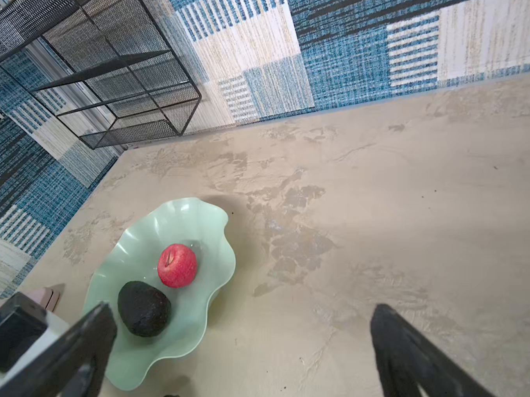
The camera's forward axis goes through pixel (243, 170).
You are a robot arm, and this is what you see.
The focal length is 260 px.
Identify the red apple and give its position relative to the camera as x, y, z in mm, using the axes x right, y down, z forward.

[-87, 113, 354]

